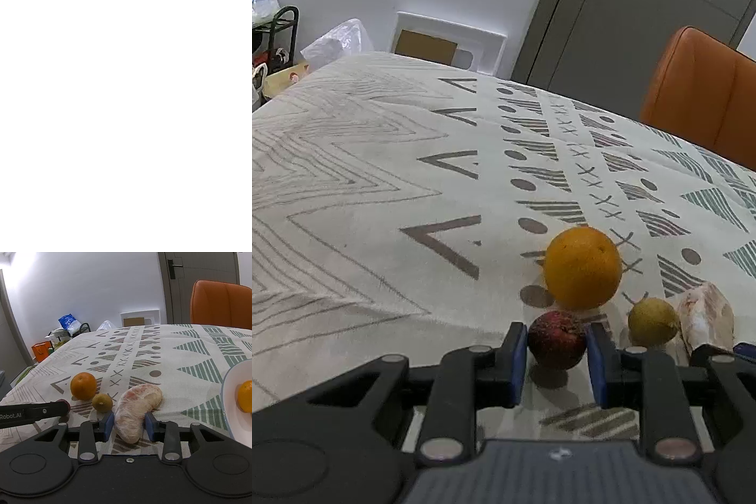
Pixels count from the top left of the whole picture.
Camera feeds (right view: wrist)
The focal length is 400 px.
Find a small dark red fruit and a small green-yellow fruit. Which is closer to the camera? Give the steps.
Small dark red fruit: pixel (557, 339), depth ~ 13.7 cm
Small green-yellow fruit: pixel (652, 321), depth ~ 19.2 cm
Compare the depths: 13.7 < 19.2
Answer: small dark red fruit
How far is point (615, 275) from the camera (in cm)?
19.4
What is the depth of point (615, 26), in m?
1.45
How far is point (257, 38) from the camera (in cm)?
110.4
